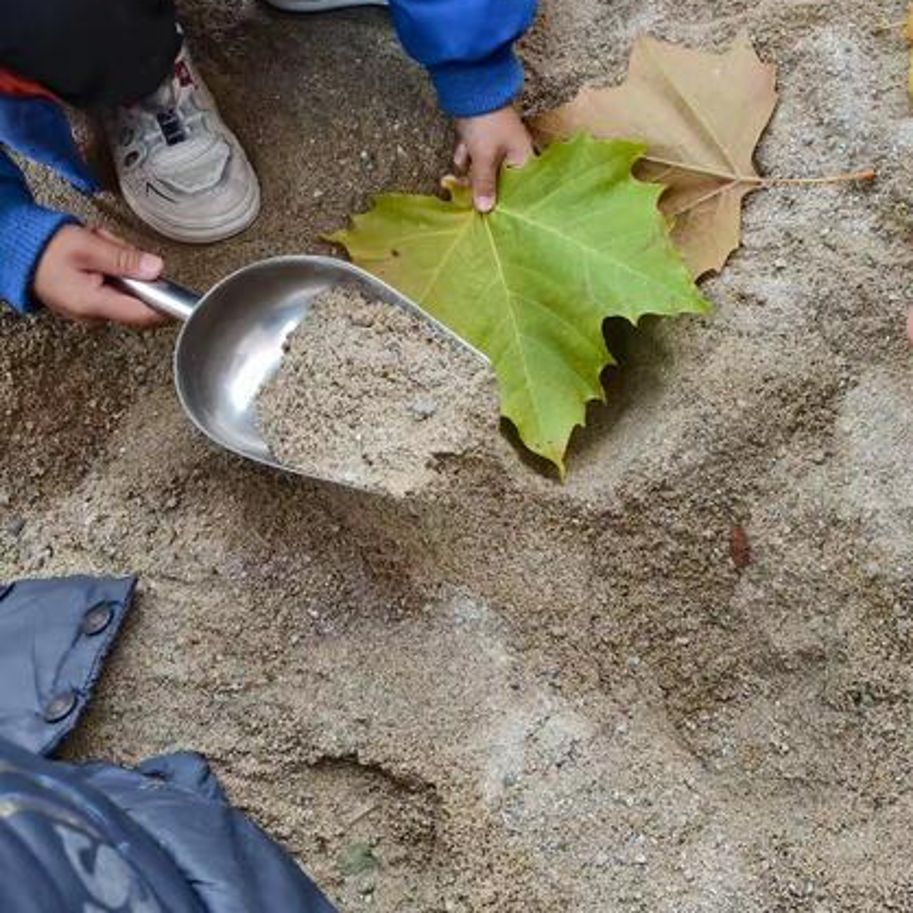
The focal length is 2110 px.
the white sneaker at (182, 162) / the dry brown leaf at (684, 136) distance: 0.3 m
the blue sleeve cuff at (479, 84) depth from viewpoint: 1.3 m
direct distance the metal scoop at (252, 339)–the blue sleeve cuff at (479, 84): 0.2 m
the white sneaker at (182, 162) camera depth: 1.4 m
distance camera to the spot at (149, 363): 1.4 m
